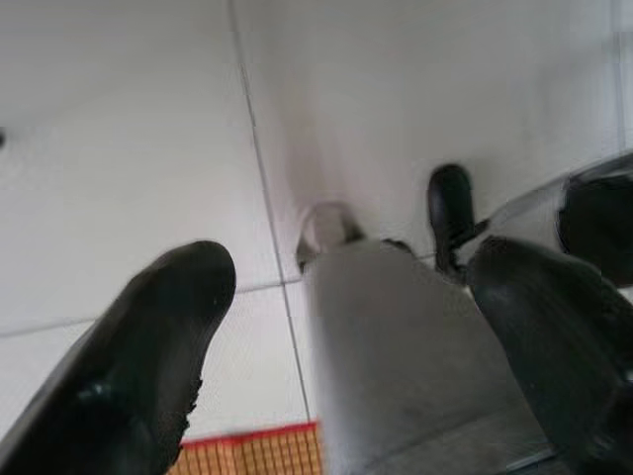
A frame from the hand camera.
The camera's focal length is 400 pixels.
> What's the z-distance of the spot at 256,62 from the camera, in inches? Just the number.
23.5
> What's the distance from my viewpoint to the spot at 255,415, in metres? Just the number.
0.700
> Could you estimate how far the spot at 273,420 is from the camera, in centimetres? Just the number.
70.0
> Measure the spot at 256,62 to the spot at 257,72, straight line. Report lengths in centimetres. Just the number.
1.4
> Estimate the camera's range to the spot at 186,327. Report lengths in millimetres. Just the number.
78
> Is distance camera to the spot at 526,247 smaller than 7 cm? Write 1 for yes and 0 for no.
0
